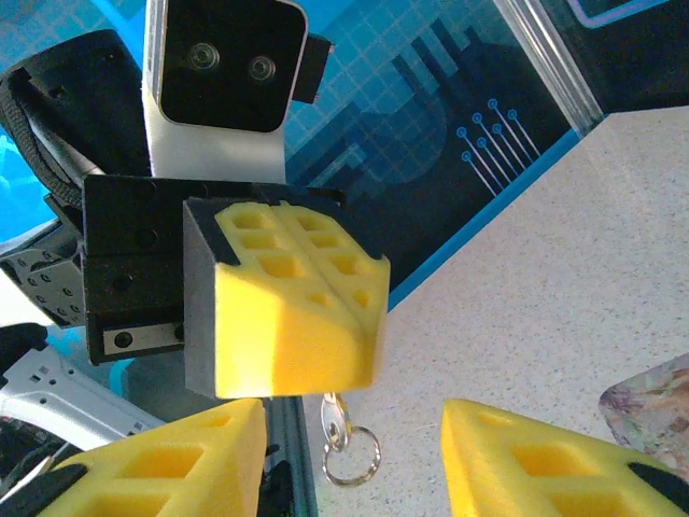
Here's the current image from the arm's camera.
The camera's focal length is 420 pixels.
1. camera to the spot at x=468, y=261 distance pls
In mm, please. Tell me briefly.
Maybe 668 millimeters.
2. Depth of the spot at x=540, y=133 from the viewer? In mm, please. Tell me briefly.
775 millimeters from the camera.
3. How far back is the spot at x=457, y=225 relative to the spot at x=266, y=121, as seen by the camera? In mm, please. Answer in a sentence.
My estimate is 645 millimeters.
